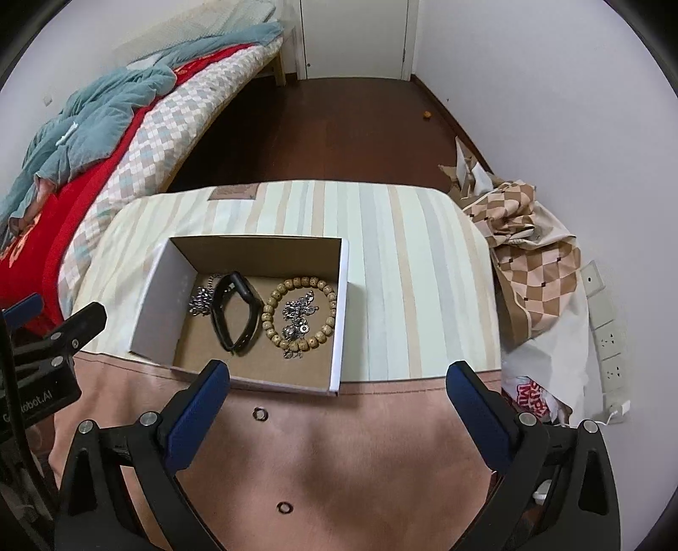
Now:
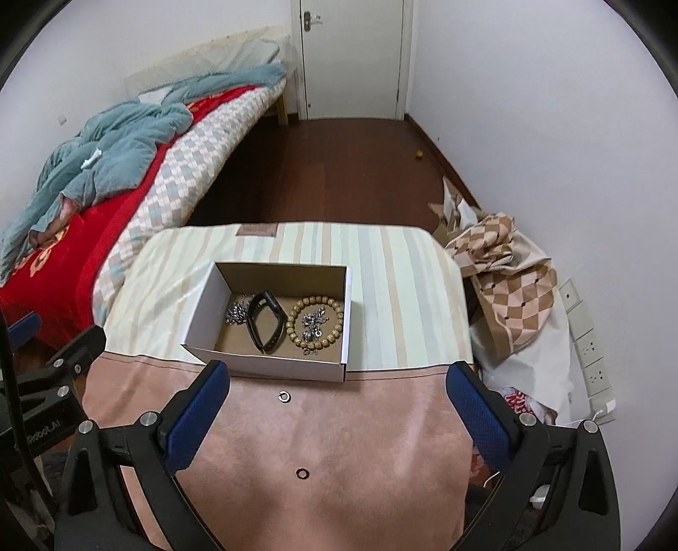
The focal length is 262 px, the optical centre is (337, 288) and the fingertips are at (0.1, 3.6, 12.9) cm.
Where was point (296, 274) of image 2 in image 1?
[276, 248]
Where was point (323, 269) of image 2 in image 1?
[311, 242]
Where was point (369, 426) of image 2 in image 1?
[368, 452]
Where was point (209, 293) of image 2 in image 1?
[163, 277]
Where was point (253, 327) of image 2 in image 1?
[219, 321]
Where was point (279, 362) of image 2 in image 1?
[250, 369]
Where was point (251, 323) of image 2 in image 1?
[217, 315]
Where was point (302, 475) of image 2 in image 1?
[285, 509]
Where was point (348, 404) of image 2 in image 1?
[341, 425]
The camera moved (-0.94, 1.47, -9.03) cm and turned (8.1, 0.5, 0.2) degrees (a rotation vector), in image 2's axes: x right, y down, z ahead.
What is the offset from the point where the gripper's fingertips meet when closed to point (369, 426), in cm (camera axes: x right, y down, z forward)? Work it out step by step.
Same point in image 1: (368, 452)
Lens distortion: too large to triangulate
Depth by eye ≈ 26.0 cm
Right of the camera ≈ 3.6 cm
Down from the camera ≈ 15.3 cm
From the fingertips = (right, down, depth) − fingertips = (3.6, 15.3, 26.0) − (0.1, 3.6, 12.9) = (3.5, 11.7, 13.1) cm
Is that point where the fingertips would close? no
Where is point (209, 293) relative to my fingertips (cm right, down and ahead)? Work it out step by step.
Same point in image 1: (163, 277)
Lens distortion: too large to triangulate
Depth by eye ≈ 29.6 cm
Right of the camera ≈ -15.8 cm
Down from the camera ≈ 0.6 cm
From the fingertips = (right, down, depth) − fingertips = (-15.8, 0.6, 29.6) − (0.1, 3.6, 12.9) = (-15.9, -3.0, 16.7) cm
Is that point where the fingertips would close? no
